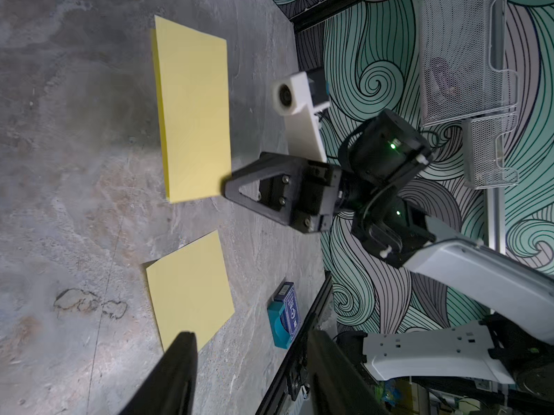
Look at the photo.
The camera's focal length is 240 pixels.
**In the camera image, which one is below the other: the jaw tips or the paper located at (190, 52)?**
The jaw tips appear below the paper located at (190, 52) in the camera image.

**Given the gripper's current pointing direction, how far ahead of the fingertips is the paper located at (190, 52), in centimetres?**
15.7 centimetres in the pointing direction.

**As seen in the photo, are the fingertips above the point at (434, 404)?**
Yes.

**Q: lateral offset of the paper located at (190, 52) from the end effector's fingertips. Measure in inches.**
1.9 inches left, roughly.

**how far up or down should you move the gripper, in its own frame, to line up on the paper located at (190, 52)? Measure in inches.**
It's 4.2 inches up in the gripper's frame.

